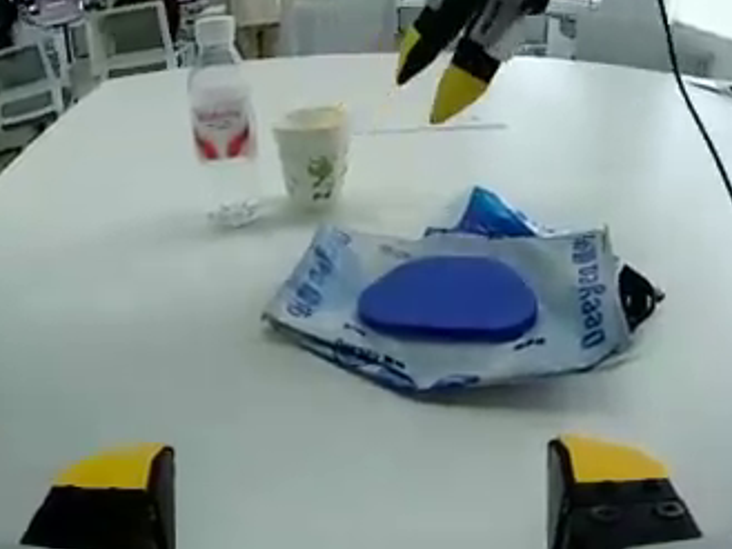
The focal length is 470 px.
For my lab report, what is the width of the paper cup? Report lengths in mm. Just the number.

57

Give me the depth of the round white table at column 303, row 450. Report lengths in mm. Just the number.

218

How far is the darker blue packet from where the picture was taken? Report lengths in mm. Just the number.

351

